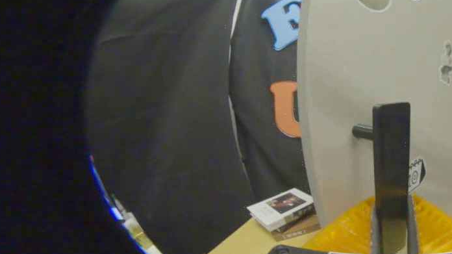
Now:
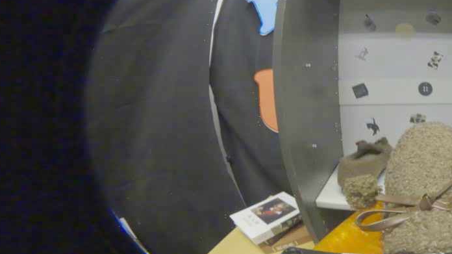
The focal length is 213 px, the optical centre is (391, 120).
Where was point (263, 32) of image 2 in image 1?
[277, 47]
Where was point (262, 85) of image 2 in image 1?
[277, 95]
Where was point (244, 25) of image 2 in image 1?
[259, 39]
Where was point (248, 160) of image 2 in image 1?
[262, 161]
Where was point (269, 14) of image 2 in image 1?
[283, 31]
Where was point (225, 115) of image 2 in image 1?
[242, 121]
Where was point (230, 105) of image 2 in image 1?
[248, 112]
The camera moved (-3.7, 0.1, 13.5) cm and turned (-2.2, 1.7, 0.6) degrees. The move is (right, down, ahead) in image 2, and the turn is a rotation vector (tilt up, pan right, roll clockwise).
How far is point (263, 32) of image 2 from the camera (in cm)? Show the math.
In image 1: (277, 47)
Lens distortion: too large to triangulate
Estimated depth ~ 77.5 cm
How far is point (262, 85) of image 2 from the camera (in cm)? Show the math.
In image 1: (277, 95)
Lens distortion: too large to triangulate
Estimated depth ~ 80.6 cm
